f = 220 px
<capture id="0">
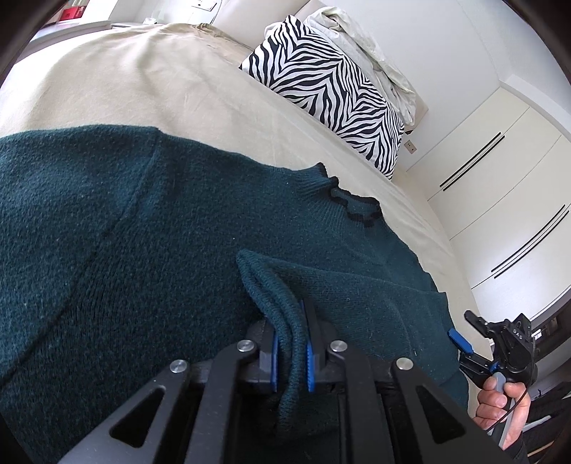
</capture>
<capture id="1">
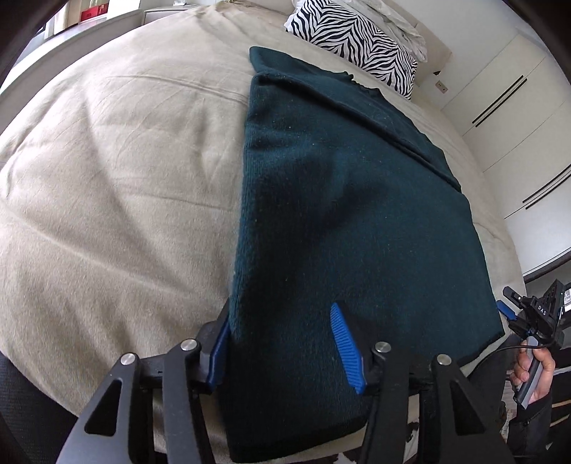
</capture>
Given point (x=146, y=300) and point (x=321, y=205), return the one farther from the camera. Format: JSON {"result": "point (x=321, y=205)"}
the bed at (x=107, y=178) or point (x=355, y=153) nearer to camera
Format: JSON {"result": "bed at (x=107, y=178)"}
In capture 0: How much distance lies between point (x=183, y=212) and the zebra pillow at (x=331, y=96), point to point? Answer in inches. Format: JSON {"result_in": 22.2}
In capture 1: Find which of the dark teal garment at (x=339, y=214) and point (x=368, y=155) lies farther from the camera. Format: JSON {"result": "point (x=368, y=155)"}
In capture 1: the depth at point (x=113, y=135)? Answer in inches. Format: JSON {"result_in": 4.5}
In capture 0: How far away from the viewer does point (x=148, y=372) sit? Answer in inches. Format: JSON {"result_in": 2.8}
